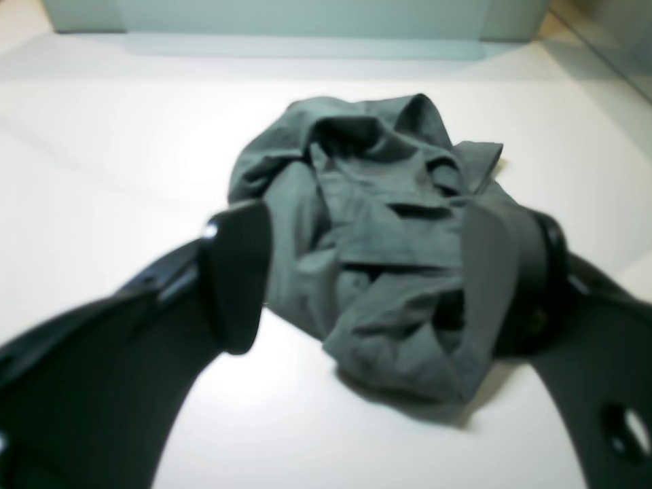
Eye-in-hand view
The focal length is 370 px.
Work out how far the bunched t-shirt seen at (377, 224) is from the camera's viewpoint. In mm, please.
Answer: 287 mm
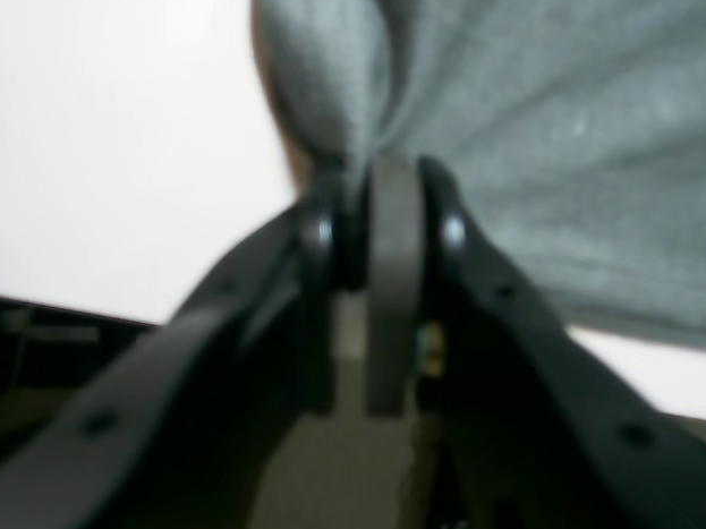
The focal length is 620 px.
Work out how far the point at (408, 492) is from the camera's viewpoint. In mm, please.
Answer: 922 mm
